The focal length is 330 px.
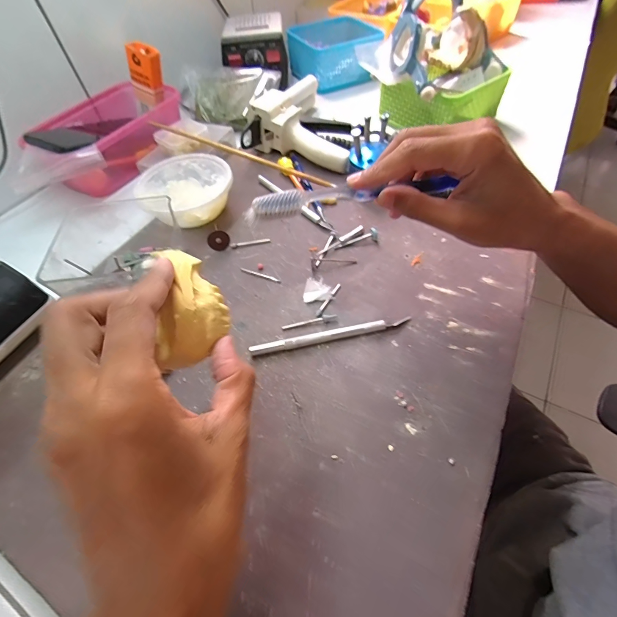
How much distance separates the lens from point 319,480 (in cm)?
22.3

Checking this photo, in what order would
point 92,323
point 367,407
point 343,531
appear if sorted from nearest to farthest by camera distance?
1. point 92,323
2. point 343,531
3. point 367,407

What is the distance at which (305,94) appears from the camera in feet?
1.679

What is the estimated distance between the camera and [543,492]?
402 mm

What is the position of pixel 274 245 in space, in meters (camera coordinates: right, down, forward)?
(-0.036, -0.067, 0.357)

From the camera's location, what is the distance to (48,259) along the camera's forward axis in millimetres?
278

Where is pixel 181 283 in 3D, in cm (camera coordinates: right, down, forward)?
(-6.6, -1.3, 17.4)

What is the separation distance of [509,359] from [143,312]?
0.866 feet

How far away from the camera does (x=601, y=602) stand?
0.246 metres

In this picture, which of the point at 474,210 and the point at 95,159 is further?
the point at 95,159

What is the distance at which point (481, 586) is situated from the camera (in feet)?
1.222

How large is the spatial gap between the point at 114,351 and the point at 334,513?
16.8 centimetres

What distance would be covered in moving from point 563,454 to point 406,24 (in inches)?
23.73

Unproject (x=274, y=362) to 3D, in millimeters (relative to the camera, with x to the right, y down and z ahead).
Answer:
(-28, 45, 275)

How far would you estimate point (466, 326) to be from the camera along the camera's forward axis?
0.939 feet

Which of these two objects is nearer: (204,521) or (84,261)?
(204,521)

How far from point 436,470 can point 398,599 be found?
7.4 centimetres

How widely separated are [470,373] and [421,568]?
0.136m

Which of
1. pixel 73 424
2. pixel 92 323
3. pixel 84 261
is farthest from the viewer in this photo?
pixel 84 261

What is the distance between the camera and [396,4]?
639mm

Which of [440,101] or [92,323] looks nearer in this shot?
[92,323]

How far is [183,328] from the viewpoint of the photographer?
0.169m

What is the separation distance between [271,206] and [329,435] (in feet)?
0.543
